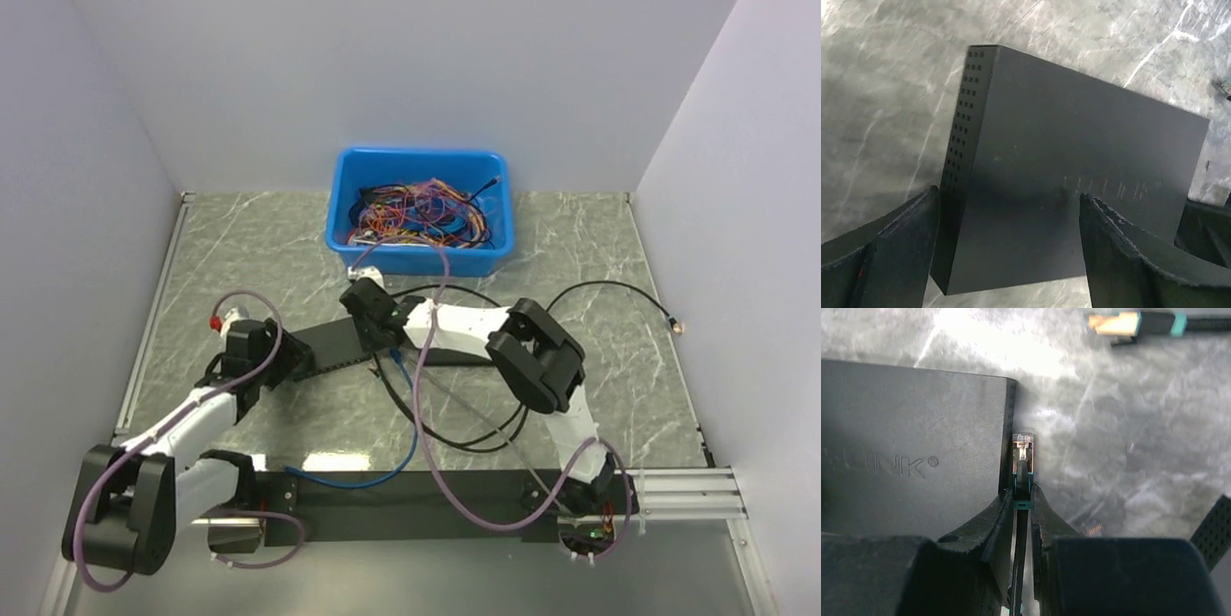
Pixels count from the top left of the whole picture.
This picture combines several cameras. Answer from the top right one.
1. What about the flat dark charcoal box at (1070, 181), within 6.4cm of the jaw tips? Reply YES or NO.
YES
